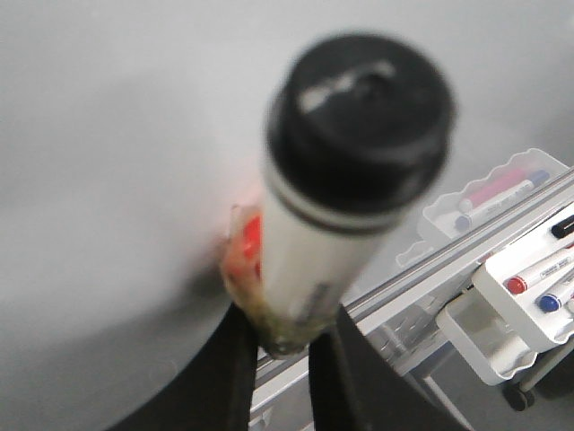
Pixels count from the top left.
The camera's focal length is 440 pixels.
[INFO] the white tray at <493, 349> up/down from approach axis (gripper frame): 23.6 cm down
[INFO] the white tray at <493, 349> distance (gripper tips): 42.4 cm
